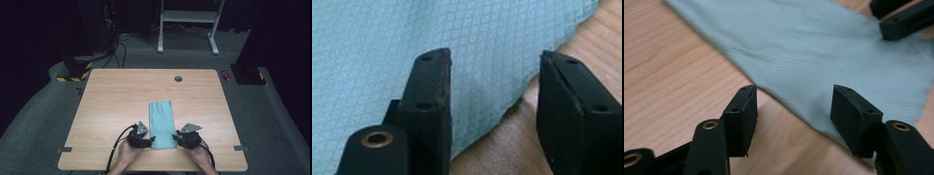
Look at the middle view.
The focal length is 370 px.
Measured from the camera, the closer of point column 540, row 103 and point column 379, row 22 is point column 540, row 103.
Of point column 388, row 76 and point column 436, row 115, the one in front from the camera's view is point column 436, row 115.
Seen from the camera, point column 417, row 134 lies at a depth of 0.071 m.
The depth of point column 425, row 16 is 0.129 m.
